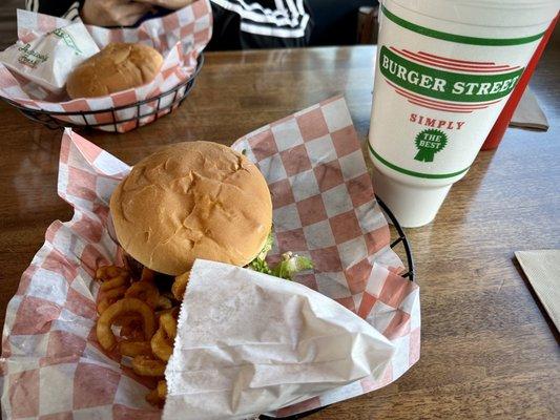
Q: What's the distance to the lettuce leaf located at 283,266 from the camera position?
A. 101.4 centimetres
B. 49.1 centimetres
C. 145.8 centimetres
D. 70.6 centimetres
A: B. 49.1 centimetres
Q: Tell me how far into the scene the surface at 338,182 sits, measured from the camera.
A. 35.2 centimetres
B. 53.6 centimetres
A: B. 53.6 centimetres
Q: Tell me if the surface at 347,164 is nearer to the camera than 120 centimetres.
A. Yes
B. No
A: A. Yes
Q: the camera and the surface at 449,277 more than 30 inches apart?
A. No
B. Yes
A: A. No
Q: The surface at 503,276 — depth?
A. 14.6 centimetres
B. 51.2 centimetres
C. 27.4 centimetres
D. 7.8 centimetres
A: B. 51.2 centimetres
